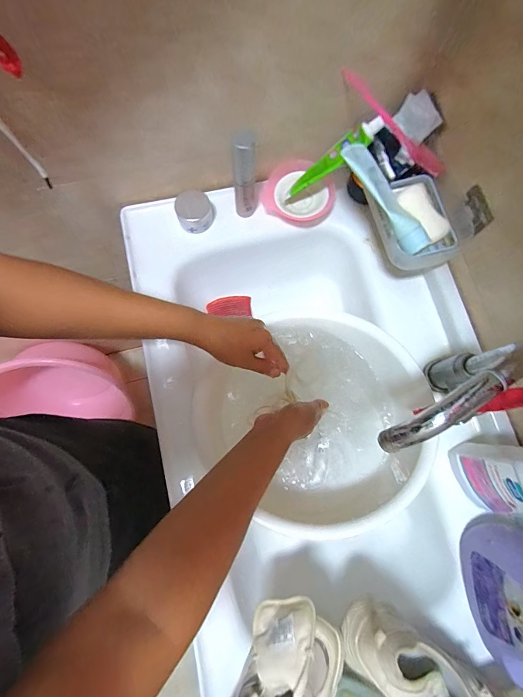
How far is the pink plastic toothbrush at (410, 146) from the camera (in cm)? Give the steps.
Edges: (342, 74), (441, 174)
Actual span across the line of sight ≈ 20.0 cm
Apparent span = sqrt((441 - 342)^2 + (174 - 74)^2) = 141 px
Focal length ≈ 340 px
Depth = focal length * actual span / apparent span = 340 * 20.0 / 141 = 48.2 cm
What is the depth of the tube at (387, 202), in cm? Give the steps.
Edges: (346, 142), (419, 252)
Actual span across the line of sight ≈ 18.1 cm
Apparent span = sqrt((419 - 346)^2 + (252 - 142)^2) = 132 px
Depth = focal length * actual span / apparent span = 340 * 18.1 / 132 = 46.6 cm
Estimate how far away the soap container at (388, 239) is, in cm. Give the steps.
Edges: (396, 181), (429, 270)
Actual span across the line of sight ≈ 13.5 cm
Apparent span = sqrt((429 - 396)^2 + (270 - 181)^2) = 95 px
Depth = focal length * actual span / apparent span = 340 * 13.5 / 95 = 48.3 cm
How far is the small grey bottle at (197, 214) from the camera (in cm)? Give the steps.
Edges: (194, 190), (194, 234)
Actual span across the line of sight ≈ 7.4 cm
Apparent span = 234 - 190 = 44 px
Depth = focal length * actual span / apparent span = 340 * 7.4 / 44 = 57.2 cm
